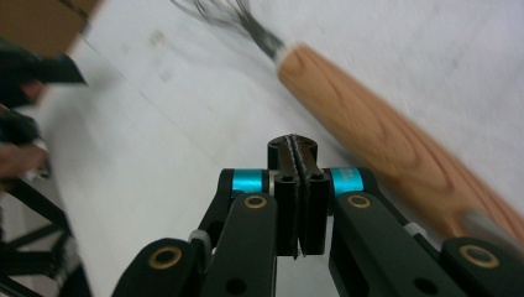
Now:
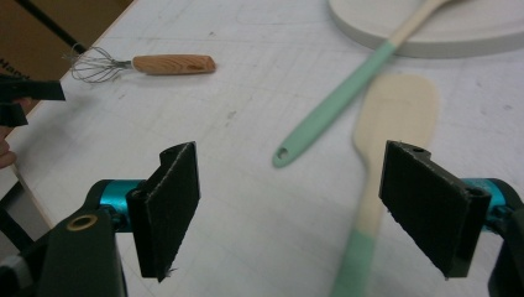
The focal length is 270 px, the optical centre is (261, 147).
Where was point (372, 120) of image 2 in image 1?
out of view
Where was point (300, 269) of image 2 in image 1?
out of view
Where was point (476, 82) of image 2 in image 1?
out of view
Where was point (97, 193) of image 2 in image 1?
on the gripper
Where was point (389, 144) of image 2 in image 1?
on the gripper
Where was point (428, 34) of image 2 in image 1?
out of view
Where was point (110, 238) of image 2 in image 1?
on the gripper
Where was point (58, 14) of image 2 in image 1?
out of view
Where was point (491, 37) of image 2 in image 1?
out of view
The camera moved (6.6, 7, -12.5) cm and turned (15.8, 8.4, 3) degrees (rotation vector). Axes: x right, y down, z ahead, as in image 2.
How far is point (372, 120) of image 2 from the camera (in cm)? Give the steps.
Same point in image 1: out of view, so can't triangulate
Estimated depth ~ 16.2 cm
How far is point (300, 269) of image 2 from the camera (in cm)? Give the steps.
Same point in image 1: out of view, so can't triangulate
Estimated depth ~ 13.6 cm
